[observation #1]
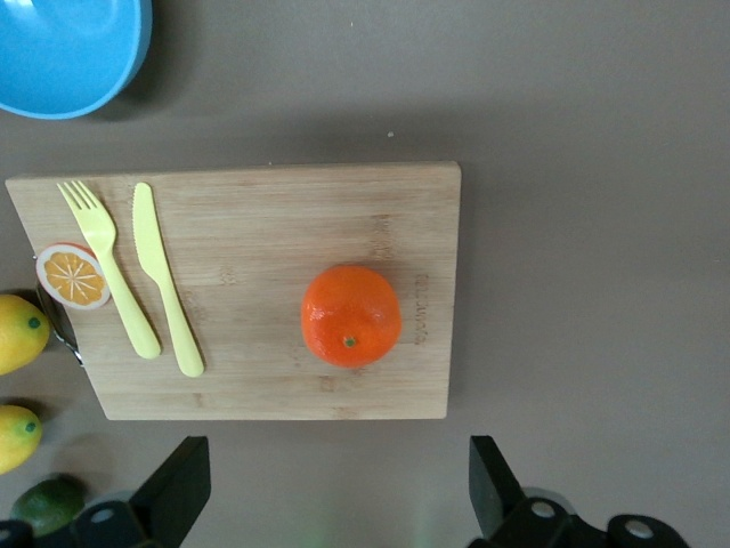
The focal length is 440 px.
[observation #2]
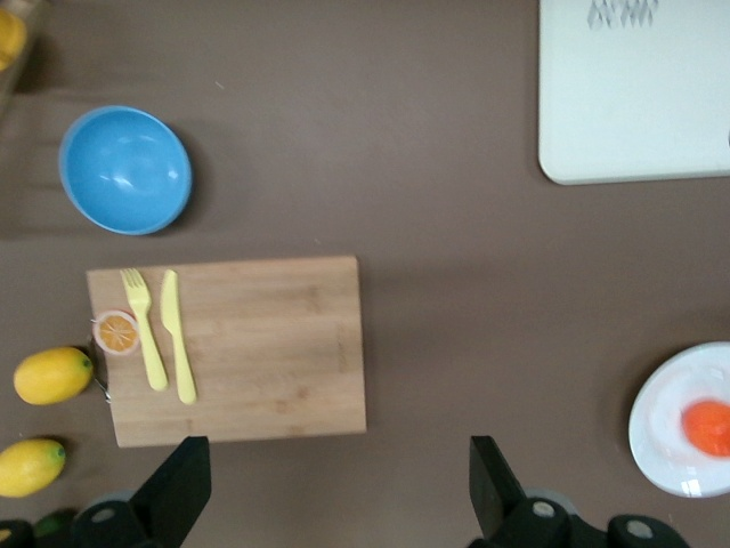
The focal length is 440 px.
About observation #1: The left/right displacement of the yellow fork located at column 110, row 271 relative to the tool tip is 19.0 cm left.
